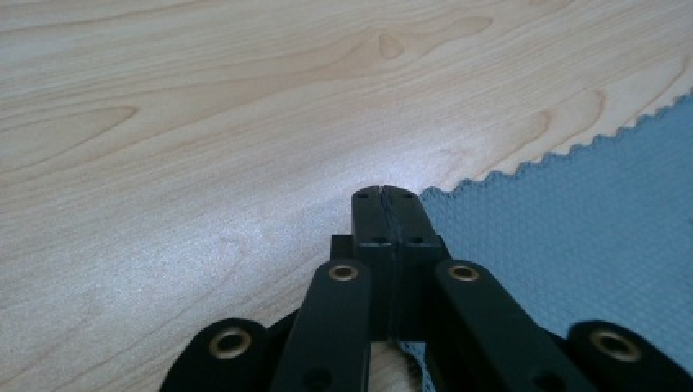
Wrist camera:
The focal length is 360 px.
Operator: what is distance of the cloth @ (572, 237) to the camera
Measure in inches. Tell me briefly.
Robot: Depth: 5.0 in.
Operator: How far back from the lens is the point at (545, 90) in inches? Tell me briefly.
Robot: Estimated at 6.2 in.
Operator: Looking at this photo, what's the depth of the point at (48, 201) in inches? Answer in a sentence.
Robot: That's 4.3 in.
Operator: distance from camera to the point at (389, 134) in inches? Tell me briefly.
Robot: 5.4 in.
Operator: Give me the direct distance from the cloth @ (572, 237) to the point at (317, 54). Measure in inches. Answer in a sentence.
Robot: That's roughly 4.8 in.
